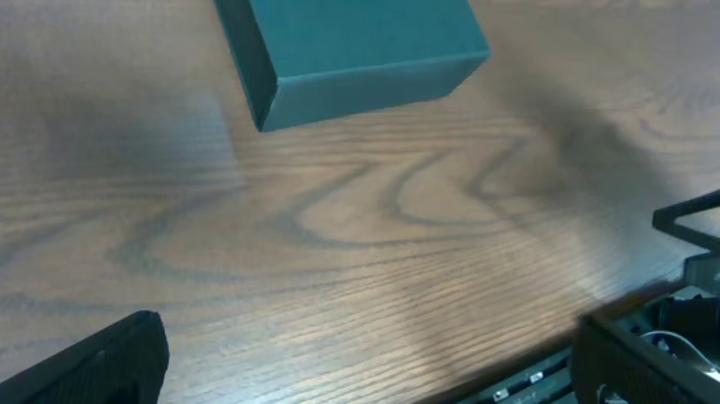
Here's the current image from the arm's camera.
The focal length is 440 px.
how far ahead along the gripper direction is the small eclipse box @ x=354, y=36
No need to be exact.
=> Roughly 28 cm.
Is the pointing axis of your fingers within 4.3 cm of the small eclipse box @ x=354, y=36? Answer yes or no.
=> Yes.
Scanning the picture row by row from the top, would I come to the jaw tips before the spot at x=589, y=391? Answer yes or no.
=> Yes.
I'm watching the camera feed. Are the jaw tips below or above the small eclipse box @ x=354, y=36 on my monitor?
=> Below.
